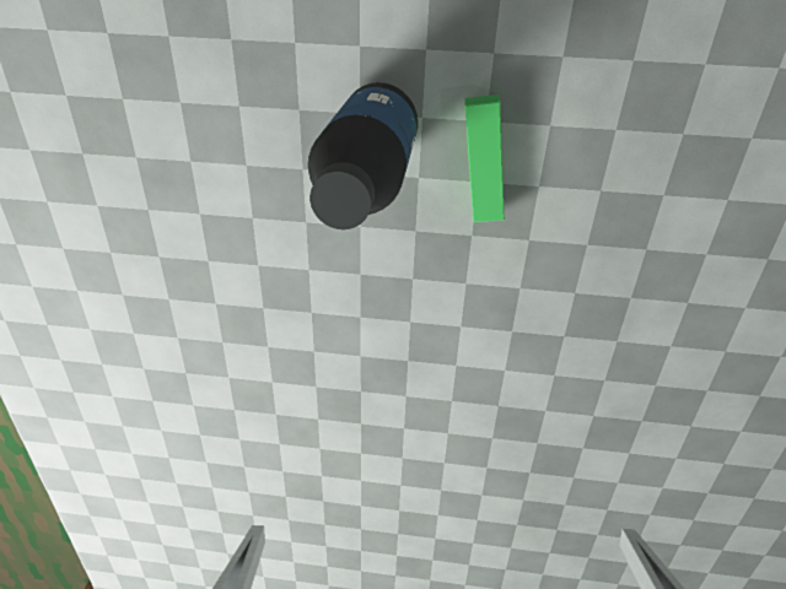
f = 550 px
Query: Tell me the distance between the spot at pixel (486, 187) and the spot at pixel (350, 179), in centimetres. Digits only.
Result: 14.5
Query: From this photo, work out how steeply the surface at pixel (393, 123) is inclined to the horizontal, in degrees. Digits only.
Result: 90
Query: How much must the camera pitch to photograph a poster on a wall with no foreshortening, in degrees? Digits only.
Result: 57
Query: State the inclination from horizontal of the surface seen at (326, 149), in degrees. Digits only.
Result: 64
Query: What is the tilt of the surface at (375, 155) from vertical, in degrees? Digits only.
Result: 26
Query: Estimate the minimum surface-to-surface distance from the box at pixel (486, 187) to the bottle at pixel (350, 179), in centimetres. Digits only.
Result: 3.3
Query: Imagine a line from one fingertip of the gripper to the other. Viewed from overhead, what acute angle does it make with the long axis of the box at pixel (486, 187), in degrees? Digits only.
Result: 82
